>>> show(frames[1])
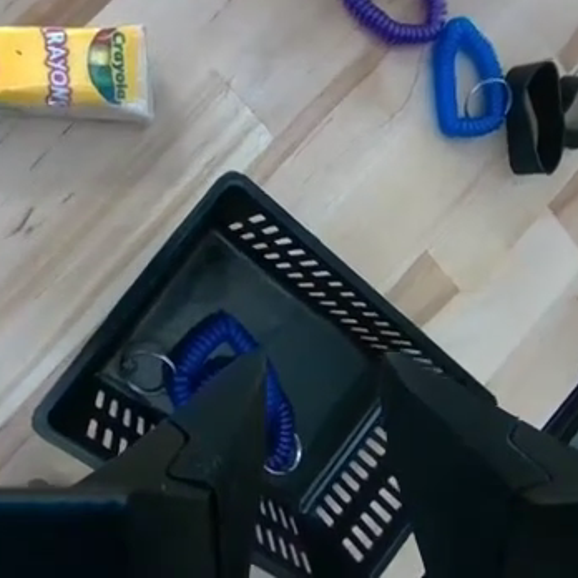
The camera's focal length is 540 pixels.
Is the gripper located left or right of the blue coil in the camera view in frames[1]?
Left
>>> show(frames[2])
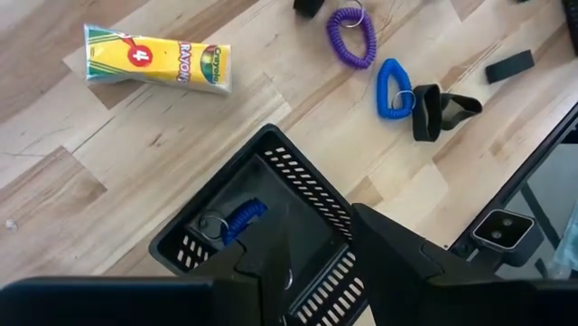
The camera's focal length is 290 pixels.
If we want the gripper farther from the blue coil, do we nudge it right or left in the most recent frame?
Left
